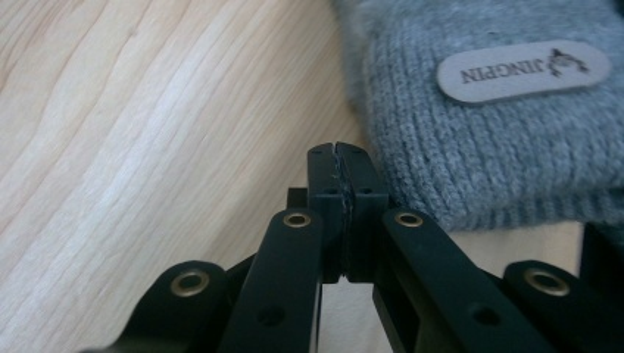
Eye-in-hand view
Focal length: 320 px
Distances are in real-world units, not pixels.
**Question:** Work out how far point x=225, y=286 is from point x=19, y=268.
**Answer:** It's about 9.2 centimeters.

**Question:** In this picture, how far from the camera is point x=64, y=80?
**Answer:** Roughly 12.7 centimeters.

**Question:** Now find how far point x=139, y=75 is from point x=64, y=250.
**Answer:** roughly 7.4 centimeters

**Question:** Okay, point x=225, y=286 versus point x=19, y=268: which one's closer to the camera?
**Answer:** Point x=225, y=286 is in front.

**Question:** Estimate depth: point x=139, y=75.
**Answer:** It's 13.5 centimeters away.

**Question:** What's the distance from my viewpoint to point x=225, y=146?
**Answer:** Close to 13.3 centimeters.

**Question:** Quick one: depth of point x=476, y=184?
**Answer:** 9.9 centimeters, roughly.

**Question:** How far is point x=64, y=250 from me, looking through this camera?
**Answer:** Roughly 10.9 centimeters from the viewpoint.

